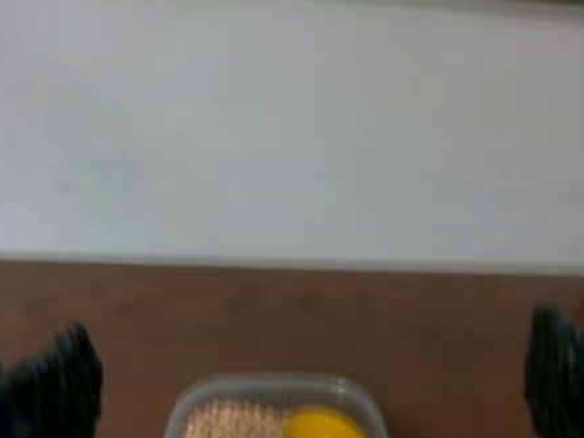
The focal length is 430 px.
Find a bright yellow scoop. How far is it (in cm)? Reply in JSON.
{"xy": [319, 426], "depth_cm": 33.3}
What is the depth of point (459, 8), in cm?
51.8
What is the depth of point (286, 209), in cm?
60.4
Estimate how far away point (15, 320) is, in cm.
48.9
